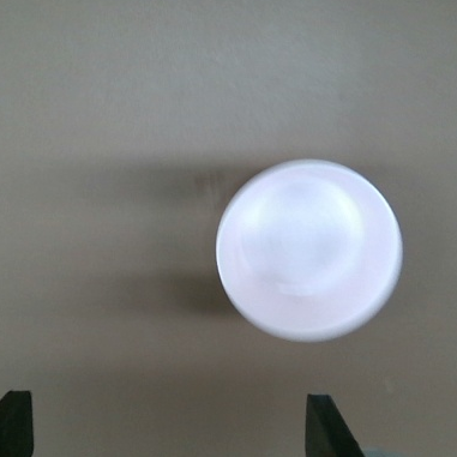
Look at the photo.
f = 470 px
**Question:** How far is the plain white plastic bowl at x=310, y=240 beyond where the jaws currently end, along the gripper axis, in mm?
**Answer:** Estimated 185 mm.

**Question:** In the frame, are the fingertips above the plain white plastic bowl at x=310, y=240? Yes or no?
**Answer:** No.

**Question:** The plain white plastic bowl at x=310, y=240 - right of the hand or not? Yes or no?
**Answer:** Yes

